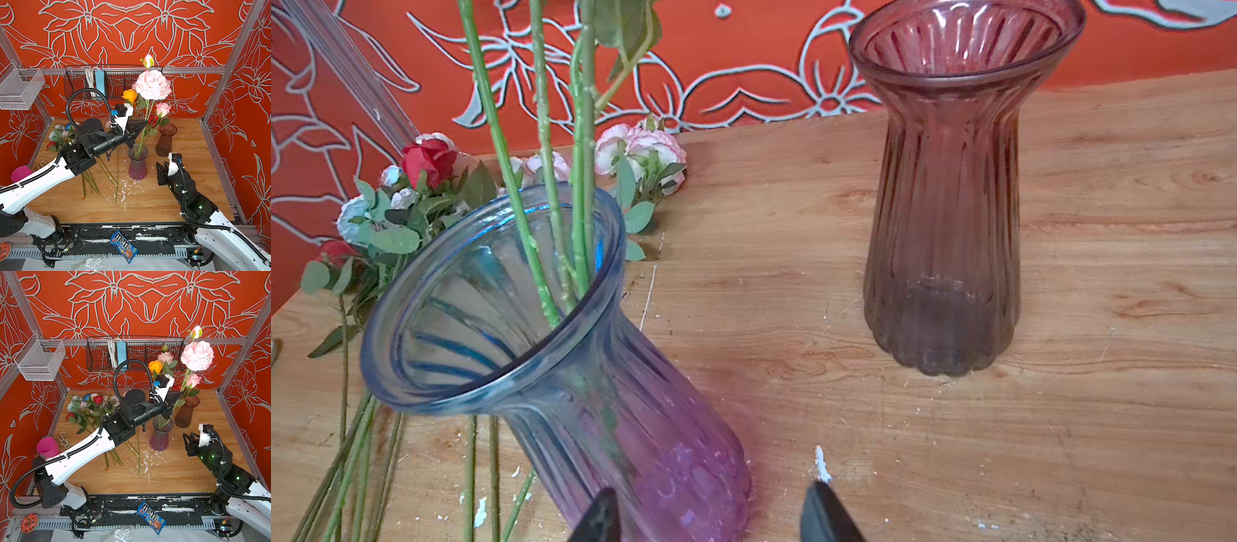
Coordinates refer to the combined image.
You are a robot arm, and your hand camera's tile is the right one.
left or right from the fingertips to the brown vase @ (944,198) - right
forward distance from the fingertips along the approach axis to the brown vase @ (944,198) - 17.4 centimeters
